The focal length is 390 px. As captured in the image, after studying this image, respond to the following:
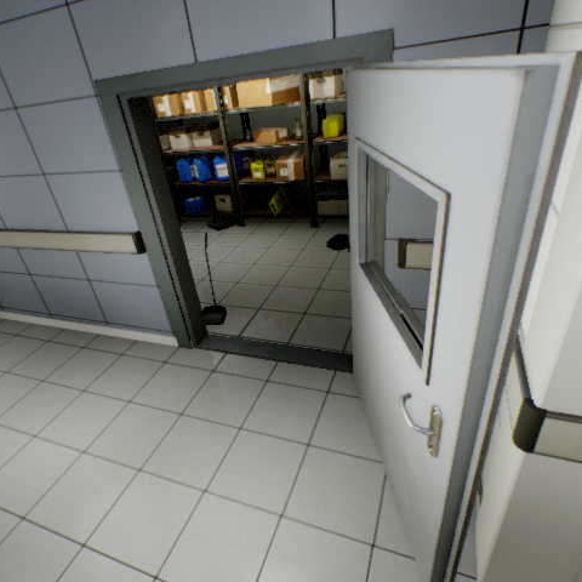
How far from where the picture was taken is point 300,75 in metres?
4.95

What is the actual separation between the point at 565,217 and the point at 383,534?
1.72 meters

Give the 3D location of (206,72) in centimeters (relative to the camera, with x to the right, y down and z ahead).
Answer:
(-49, -125, 227)

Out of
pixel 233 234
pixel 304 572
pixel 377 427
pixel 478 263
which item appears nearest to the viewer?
pixel 478 263

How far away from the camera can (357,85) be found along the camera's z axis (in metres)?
1.82

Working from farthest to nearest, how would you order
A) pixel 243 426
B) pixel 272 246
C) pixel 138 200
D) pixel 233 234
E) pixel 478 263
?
pixel 233 234 → pixel 272 246 → pixel 138 200 → pixel 243 426 → pixel 478 263

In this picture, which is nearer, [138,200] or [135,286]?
[138,200]

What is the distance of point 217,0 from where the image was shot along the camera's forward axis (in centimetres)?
210

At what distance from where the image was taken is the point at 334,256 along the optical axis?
497 centimetres

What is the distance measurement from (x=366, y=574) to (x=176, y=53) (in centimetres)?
298

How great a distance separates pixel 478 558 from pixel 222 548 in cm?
125

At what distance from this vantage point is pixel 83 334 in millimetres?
3958

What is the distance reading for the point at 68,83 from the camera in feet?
8.61

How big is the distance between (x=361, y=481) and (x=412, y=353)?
3.83 feet

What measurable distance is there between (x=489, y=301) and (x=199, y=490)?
206 centimetres

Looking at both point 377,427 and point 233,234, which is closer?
point 377,427

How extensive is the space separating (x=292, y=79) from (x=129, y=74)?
3.26 meters

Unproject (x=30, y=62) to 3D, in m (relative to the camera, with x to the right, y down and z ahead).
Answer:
(-1.79, -1.56, 2.64)

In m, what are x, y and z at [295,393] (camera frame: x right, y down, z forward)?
(0.02, 0.79, 2.93)

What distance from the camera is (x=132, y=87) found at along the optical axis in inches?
96.9

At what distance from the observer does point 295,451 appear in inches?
97.3

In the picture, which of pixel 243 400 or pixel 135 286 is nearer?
pixel 243 400

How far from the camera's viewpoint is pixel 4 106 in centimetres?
290
